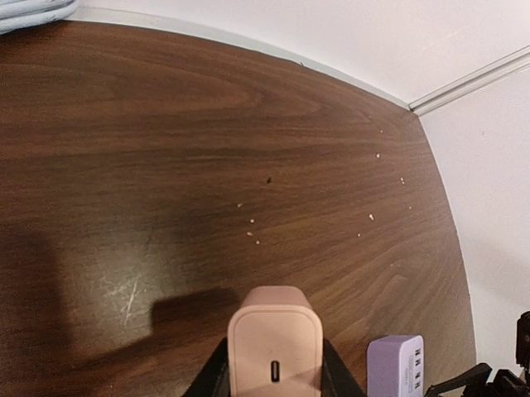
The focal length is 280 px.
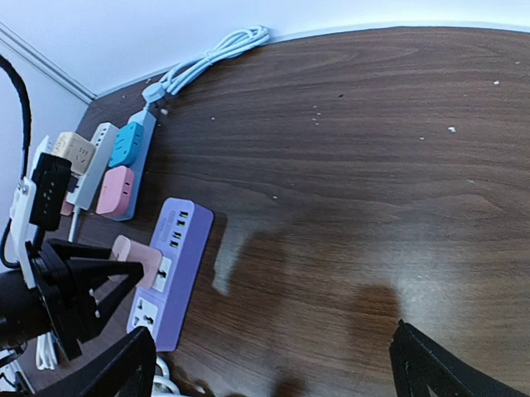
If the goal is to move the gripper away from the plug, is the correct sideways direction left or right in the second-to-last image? Left.
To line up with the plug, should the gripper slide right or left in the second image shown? Left.
